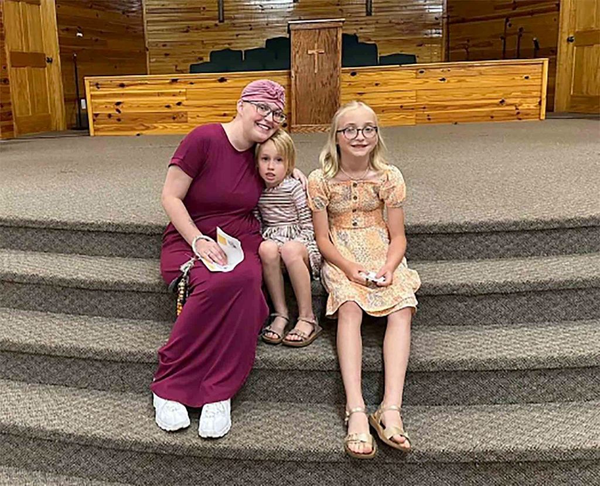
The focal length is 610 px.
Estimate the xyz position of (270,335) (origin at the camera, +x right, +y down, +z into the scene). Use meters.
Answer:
(-0.09, 0.28, 1.83)

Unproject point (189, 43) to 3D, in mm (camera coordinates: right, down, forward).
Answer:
(-1637, -2965, 9031)

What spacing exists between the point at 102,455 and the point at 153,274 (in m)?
0.59

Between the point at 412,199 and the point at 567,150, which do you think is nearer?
the point at 412,199

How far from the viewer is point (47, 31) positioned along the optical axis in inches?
269

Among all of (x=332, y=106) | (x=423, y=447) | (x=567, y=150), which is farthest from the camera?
(x=332, y=106)

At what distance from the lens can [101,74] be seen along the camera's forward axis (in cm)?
793

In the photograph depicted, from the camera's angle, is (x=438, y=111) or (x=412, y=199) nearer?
(x=412, y=199)

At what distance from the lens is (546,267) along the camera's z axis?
2012 mm

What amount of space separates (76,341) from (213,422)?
1.80 feet

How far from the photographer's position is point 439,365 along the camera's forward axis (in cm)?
173

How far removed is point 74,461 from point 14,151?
3.95 meters

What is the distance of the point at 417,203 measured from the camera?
247cm

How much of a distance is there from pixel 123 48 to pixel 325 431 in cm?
797

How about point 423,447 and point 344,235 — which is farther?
point 344,235

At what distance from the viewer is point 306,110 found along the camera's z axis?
559cm

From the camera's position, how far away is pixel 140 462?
1.65 m

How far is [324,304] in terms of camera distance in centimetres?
194

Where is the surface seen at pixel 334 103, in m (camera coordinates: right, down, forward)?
(0.32, -1.28, 5.60)

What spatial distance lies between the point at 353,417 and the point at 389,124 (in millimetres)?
4723

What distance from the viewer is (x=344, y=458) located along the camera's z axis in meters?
1.57

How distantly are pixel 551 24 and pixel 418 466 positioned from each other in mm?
6984

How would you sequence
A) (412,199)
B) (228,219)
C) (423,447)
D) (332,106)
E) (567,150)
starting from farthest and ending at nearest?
(332,106) → (567,150) → (412,199) → (228,219) → (423,447)
